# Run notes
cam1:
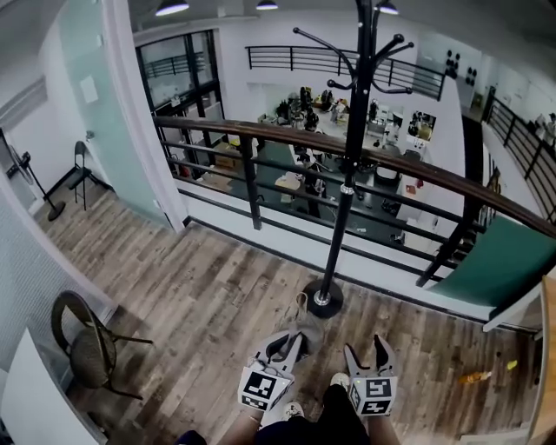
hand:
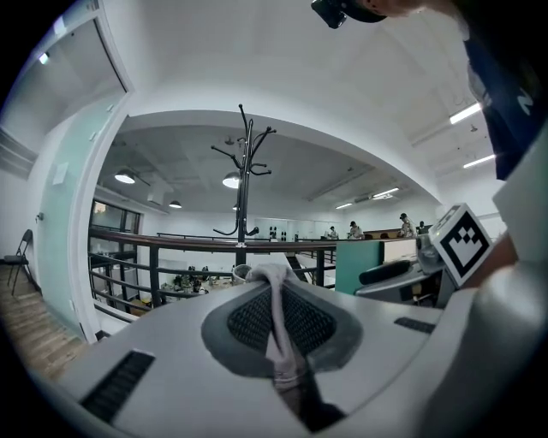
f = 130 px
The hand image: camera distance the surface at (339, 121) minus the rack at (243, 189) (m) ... 0.70
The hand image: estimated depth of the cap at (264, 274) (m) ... 0.10
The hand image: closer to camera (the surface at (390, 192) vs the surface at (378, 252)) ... surface at (378, 252)
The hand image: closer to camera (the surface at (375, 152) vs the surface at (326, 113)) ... surface at (326, 113)
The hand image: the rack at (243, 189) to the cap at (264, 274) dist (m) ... 0.57
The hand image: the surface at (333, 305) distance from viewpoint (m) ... 0.06
